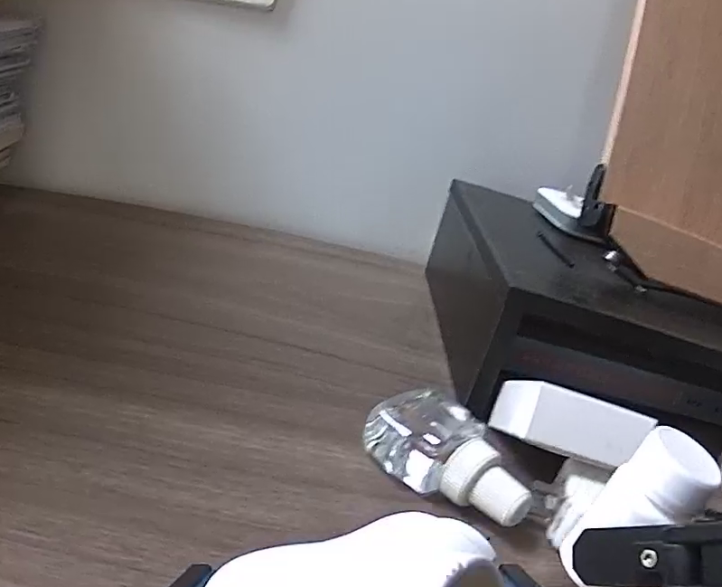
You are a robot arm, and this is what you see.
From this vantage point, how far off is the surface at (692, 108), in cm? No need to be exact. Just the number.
37
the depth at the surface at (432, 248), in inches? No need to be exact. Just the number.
21
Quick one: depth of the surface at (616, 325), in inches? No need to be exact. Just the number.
13
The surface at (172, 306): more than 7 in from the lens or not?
yep
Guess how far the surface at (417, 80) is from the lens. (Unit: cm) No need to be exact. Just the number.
48
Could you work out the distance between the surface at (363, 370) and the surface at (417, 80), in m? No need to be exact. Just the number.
0.24
